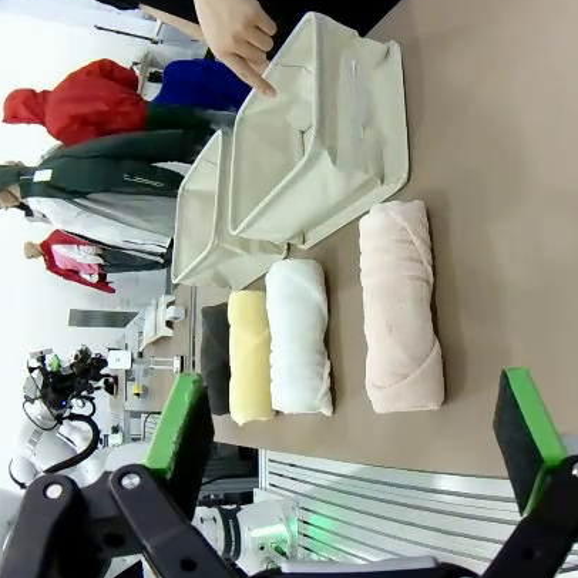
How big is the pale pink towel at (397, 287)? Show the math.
Physical span ≈ 21.1 cm
Opposite edges: (392, 201), (406, 410)
Span in pixels = sqrt((406 - 392)^2 + (410 - 201)^2) = 209 px
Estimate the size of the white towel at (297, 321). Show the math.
Physical span ≈ 20.4 cm
Opposite edges: (294, 259), (302, 411)
Span in pixels = sqrt((302 - 294)^2 + (411 - 259)^2) = 152 px
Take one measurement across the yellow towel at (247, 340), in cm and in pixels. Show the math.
Physical span ≈ 20.9 cm
Opposite edges: (245, 290), (252, 418)
Span in pixels = sqrt((252 - 245)^2 + (418 - 290)^2) = 128 px
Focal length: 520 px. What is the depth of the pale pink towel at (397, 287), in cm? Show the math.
Depth = focal length * physical span / span in pixels = 520 * 21.1 / 209 = 52.5 cm
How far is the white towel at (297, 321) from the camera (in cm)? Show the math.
Depth = focal length * physical span / span in pixels = 520 * 20.4 / 152 = 69.8 cm
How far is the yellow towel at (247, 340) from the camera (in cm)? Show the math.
Depth = focal length * physical span / span in pixels = 520 * 20.9 / 128 = 84.9 cm
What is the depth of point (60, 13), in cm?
363.8
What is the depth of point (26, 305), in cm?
397.6
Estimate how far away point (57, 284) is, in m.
4.19
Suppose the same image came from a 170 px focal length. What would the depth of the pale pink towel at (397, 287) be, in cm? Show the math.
Depth = focal length * physical span / span in pixels = 170 * 21.1 / 209 = 17.2 cm
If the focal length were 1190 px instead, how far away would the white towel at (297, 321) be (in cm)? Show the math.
Depth = focal length * physical span / span in pixels = 1190 * 20.4 / 152 = 159.7 cm
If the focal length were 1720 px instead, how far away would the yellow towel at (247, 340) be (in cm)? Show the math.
Depth = focal length * physical span / span in pixels = 1720 * 20.9 / 128 = 280.8 cm
